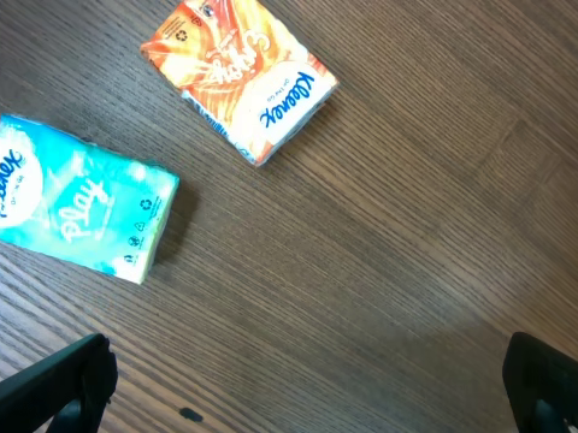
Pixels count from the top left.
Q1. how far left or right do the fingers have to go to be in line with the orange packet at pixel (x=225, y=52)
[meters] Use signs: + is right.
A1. -0.035

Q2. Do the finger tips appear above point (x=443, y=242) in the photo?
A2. no

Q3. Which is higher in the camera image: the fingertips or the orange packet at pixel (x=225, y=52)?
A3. the orange packet at pixel (x=225, y=52)

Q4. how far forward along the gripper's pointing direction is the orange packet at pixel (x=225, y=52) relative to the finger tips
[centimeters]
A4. 10.9

